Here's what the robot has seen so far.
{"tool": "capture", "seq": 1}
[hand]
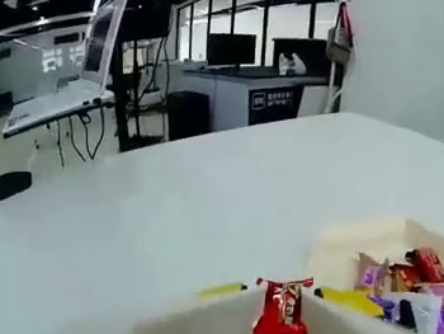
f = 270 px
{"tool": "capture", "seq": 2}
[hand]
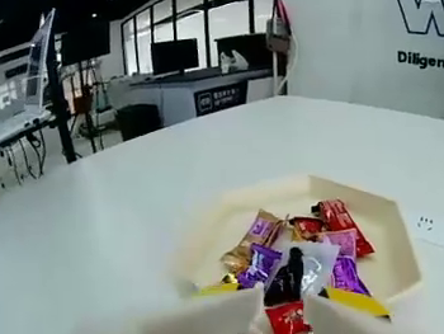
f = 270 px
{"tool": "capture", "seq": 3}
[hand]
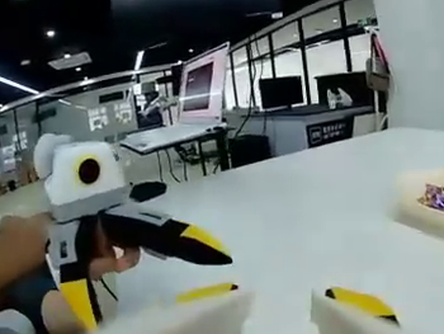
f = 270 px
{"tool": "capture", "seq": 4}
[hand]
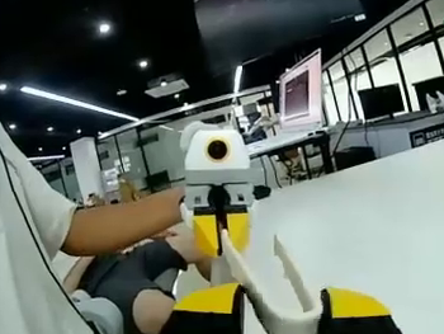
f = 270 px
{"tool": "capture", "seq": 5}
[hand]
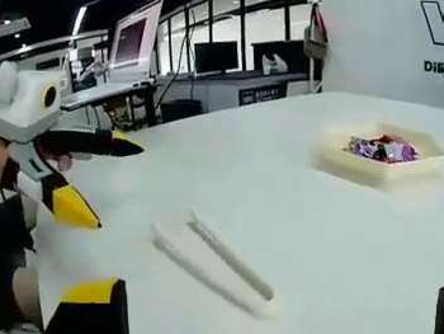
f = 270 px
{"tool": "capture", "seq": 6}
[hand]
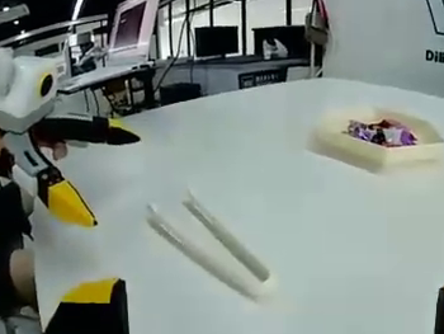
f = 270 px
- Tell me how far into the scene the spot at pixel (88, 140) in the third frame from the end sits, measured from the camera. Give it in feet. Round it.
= 19
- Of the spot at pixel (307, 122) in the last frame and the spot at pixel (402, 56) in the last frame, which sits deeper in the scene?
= spot at pixel (402, 56) in the last frame
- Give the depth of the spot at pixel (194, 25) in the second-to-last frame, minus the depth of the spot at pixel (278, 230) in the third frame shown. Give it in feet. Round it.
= 16
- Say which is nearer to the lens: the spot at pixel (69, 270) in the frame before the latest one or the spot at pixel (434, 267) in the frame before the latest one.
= spot at pixel (434, 267) in the frame before the latest one
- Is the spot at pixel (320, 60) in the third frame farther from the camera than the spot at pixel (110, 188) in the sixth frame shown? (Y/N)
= Y
